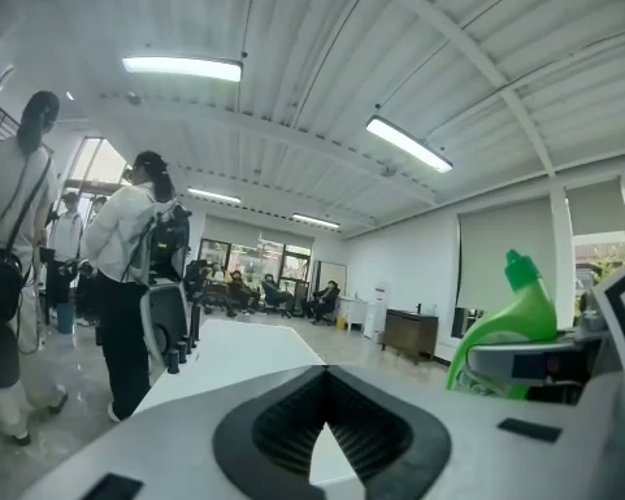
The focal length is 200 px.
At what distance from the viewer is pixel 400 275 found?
13.010 ft

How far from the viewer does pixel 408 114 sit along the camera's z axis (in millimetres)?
1830

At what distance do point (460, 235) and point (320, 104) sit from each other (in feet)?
9.989

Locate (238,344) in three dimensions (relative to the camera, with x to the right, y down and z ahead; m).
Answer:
(-0.467, 0.584, 1.105)

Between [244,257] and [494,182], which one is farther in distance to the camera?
[244,257]

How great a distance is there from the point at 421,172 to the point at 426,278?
1933 mm

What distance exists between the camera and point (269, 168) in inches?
140.53

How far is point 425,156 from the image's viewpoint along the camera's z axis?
6.495 feet

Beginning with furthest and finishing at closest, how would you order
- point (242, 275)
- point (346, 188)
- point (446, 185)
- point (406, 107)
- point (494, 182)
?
point (242, 275) → point (346, 188) → point (446, 185) → point (494, 182) → point (406, 107)

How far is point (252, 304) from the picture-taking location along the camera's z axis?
486.3 centimetres

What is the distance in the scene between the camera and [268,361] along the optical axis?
36.82 inches

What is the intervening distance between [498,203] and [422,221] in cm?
153.0

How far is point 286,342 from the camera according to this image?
1342mm

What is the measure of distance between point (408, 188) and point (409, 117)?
132.6cm

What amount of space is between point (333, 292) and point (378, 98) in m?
4.307

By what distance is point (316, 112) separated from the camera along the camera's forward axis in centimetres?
211.7

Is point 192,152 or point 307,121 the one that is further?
point 192,152

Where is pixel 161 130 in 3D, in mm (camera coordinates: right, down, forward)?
(-2462, -1987, 2550)

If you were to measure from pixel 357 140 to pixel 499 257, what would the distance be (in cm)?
274.0

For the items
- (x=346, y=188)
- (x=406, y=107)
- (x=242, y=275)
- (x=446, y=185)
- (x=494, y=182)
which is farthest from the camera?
(x=242, y=275)

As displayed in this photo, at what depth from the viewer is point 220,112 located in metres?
2.178

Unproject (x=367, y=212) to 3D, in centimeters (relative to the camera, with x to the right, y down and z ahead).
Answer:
(134.6, -94.9, 474.9)

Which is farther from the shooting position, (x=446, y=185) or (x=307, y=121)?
(x=446, y=185)
